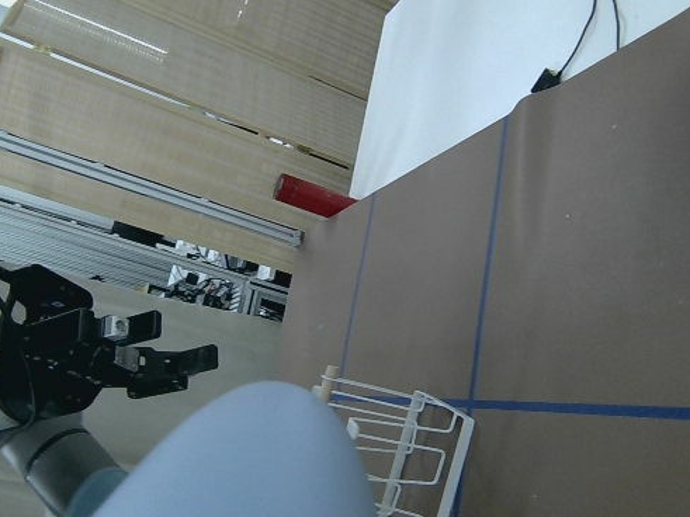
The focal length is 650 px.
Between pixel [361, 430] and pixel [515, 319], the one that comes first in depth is pixel [515, 319].
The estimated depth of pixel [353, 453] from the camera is 0.167 m.
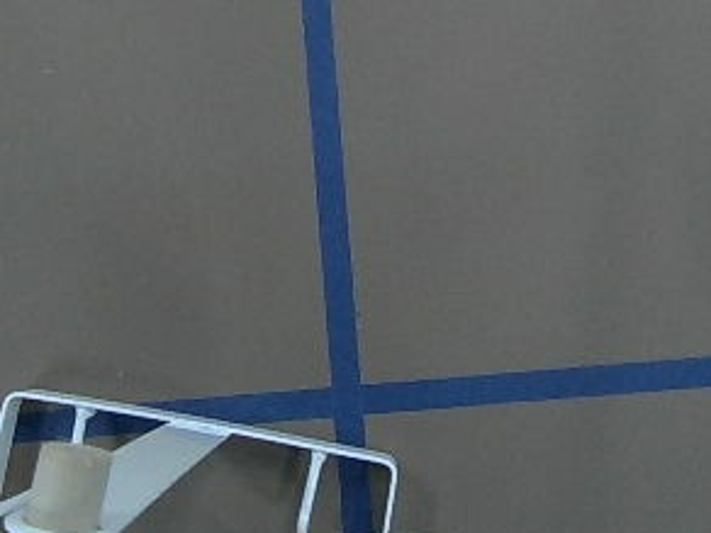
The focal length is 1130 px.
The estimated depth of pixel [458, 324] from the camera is 0.369 m.
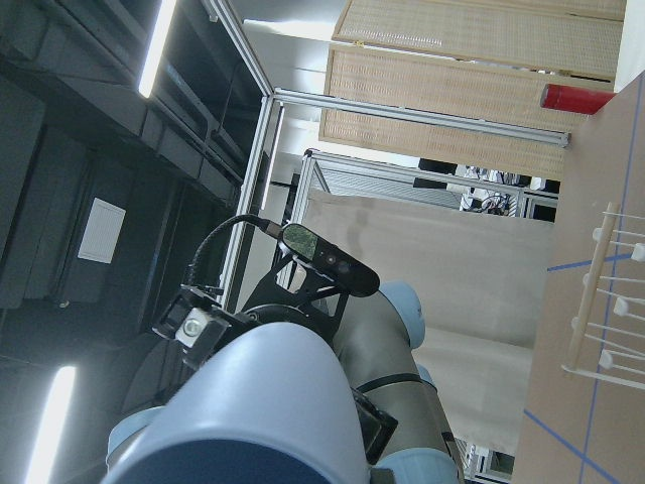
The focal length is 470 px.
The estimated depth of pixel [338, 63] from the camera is 1.849 m.
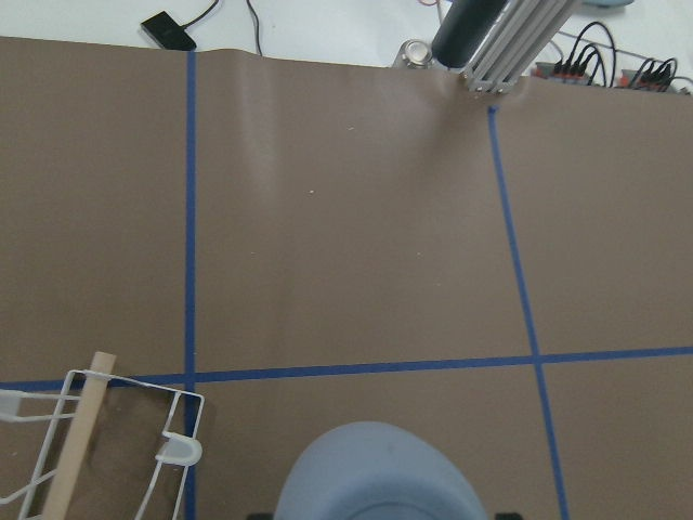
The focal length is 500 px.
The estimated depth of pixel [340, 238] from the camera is 0.577 m.
